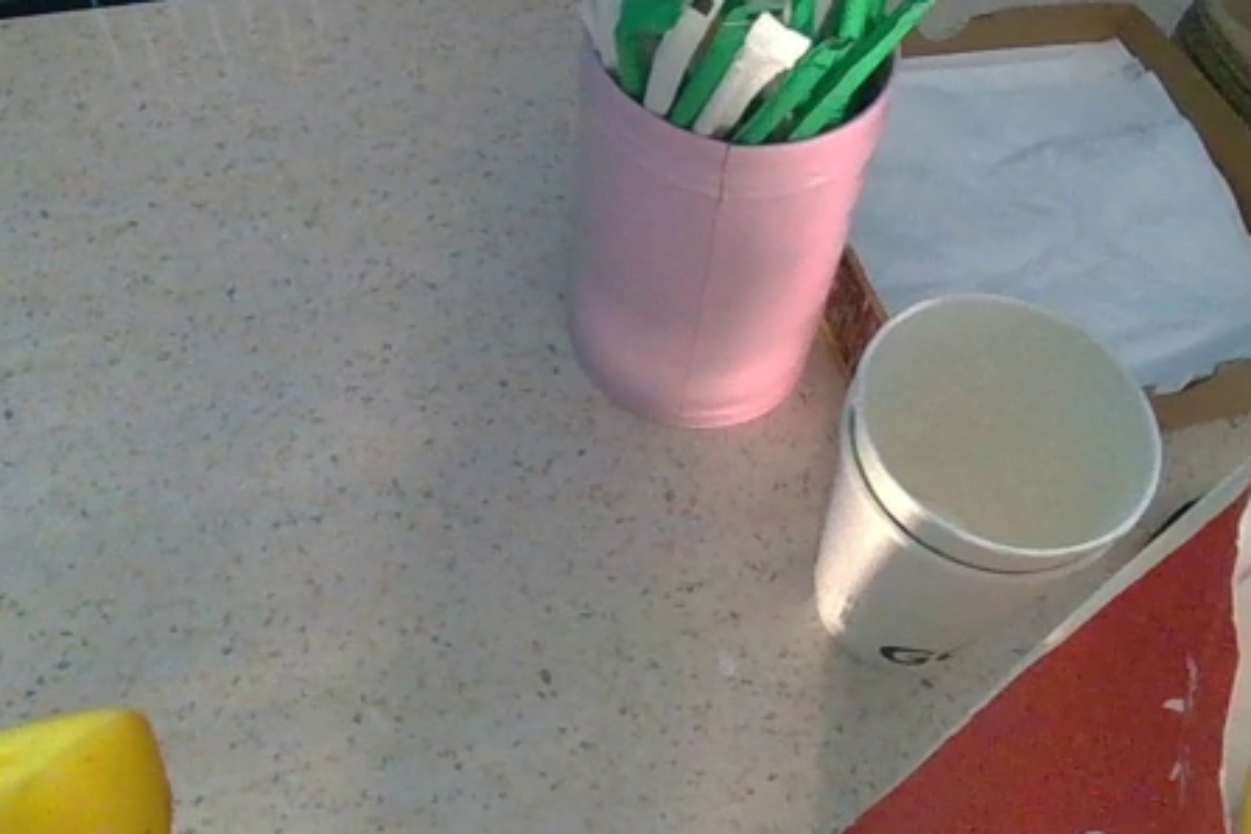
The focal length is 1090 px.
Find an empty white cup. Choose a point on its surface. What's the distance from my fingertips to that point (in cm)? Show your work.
Where the fingertips would meet: pixel (700, 776), depth ≈ 9.3 cm
Empty white cup: pixel (992, 465), depth ≈ 37.3 cm
Forward = object depth - fingertip depth = 37.3 - 9.3 = 28.0 cm
Right of the fingertips ≈ 10.4 cm
Down from the fingertips ≈ -0.4 cm
Straight-line distance = √(forward² + right² + down²) = √(28.0² + 10.4² + (-0.4)²) = 29.9 cm
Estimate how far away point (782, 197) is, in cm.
33.7
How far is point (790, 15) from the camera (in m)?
0.283
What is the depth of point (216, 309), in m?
0.454
